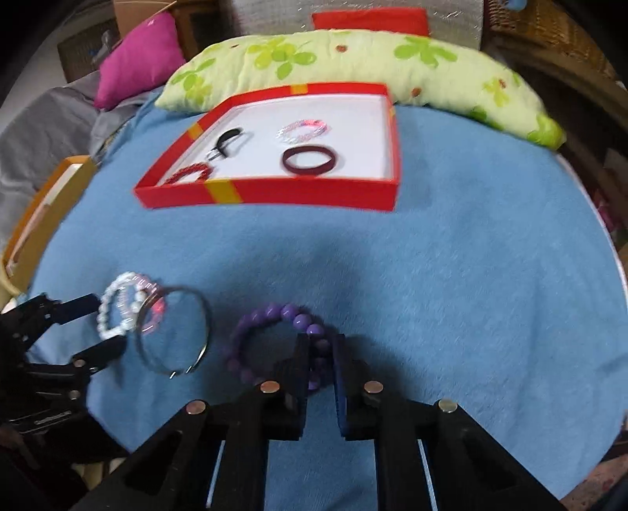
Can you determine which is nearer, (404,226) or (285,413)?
(285,413)

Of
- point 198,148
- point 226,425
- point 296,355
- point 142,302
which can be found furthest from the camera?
point 198,148

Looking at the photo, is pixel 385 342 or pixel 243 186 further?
pixel 243 186

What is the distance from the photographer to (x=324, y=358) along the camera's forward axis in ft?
0.397

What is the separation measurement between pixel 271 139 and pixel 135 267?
0.199 m

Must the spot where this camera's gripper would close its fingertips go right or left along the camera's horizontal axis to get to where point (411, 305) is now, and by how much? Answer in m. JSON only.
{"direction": "right", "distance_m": 0.054}

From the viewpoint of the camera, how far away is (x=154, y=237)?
19.0 cm

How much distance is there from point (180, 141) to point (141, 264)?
18.6 centimetres

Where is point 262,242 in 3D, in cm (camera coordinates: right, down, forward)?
(-4.0, -2.5, 16.9)

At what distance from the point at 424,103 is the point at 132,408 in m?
0.505

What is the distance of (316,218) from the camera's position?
0.175m

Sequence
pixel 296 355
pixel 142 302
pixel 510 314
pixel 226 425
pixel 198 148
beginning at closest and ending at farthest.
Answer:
1. pixel 226 425
2. pixel 296 355
3. pixel 510 314
4. pixel 142 302
5. pixel 198 148

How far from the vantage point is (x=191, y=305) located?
0.149 metres

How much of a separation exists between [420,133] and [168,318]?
326 millimetres

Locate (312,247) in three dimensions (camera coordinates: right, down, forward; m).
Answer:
(-0.004, -0.020, 0.162)

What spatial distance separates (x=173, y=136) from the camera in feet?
1.109

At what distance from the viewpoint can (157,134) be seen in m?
0.376

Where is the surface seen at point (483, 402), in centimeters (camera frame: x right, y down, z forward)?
(9.4, 7.1, 9.9)

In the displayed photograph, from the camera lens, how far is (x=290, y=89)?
30.5 cm

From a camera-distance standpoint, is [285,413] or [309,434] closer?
[285,413]

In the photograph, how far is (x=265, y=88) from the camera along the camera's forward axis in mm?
323

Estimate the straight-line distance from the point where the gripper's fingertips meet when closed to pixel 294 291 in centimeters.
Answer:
3.6

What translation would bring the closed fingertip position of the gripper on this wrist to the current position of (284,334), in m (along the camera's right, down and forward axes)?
(-0.020, -0.004, 0.004)

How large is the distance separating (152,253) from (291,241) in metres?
0.131

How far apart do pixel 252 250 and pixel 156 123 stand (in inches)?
22.82

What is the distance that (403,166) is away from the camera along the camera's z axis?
0.668 feet

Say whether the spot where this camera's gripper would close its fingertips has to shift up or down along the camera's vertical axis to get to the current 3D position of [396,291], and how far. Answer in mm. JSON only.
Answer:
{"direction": "up", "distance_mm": 28}
